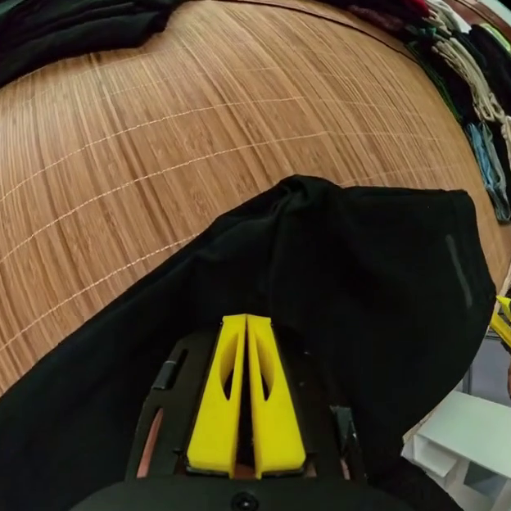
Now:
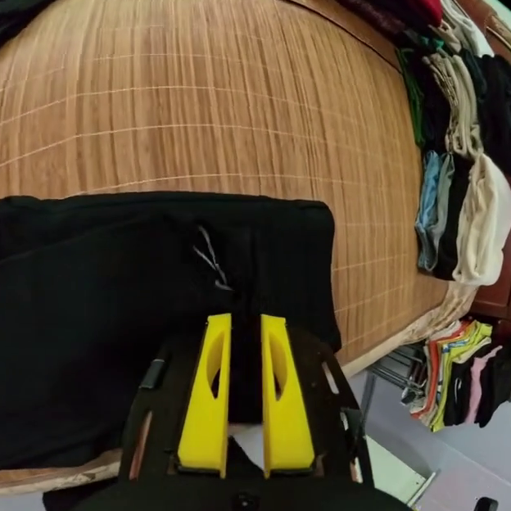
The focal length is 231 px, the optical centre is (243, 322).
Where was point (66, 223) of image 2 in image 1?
[366, 205]
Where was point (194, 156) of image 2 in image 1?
[394, 159]
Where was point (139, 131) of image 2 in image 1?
[359, 138]
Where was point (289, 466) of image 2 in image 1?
on the gripper
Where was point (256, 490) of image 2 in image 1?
on the gripper
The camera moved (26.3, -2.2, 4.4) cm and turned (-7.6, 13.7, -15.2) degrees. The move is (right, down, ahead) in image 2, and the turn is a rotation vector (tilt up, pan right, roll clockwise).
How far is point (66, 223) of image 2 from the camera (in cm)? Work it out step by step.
Same point in image 1: (366, 205)
Lens distortion: too large to triangulate
Depth by eye ~ 15.9 cm
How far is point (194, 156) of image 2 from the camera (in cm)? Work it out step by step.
Same point in image 1: (394, 159)
Lens distortion: too large to triangulate
Depth by eye ~ 20.8 cm
